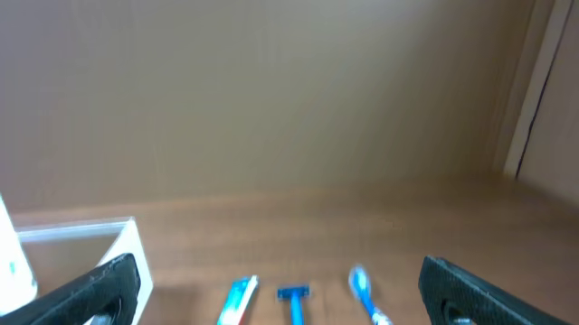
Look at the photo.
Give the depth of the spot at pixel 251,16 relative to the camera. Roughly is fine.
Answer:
0.50 m
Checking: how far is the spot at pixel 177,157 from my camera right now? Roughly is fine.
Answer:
0.59 m
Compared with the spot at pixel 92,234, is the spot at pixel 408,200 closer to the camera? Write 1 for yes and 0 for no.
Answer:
0
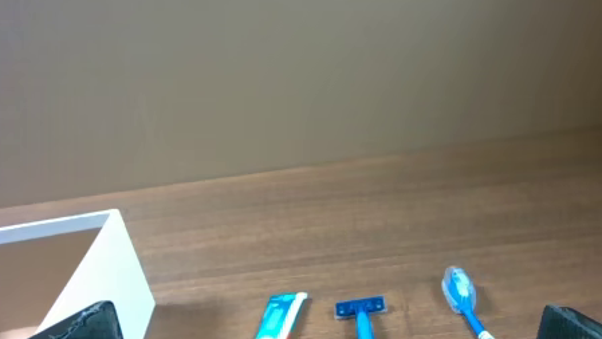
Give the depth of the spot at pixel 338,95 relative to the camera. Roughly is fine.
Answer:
0.58 m
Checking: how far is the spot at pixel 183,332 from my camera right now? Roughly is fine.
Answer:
0.37 m
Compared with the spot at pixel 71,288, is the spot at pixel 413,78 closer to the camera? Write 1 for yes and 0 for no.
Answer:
0
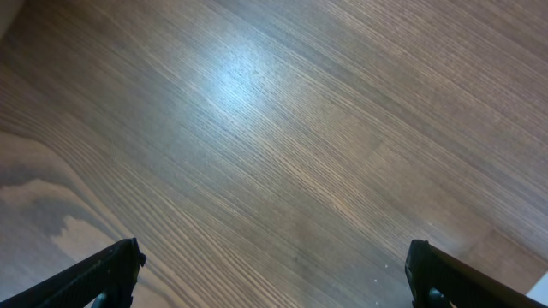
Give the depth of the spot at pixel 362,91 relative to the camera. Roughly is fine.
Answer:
0.33 m
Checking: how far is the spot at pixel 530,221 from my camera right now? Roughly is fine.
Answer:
0.32 m
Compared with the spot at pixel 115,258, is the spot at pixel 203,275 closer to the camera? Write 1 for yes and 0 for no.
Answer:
0
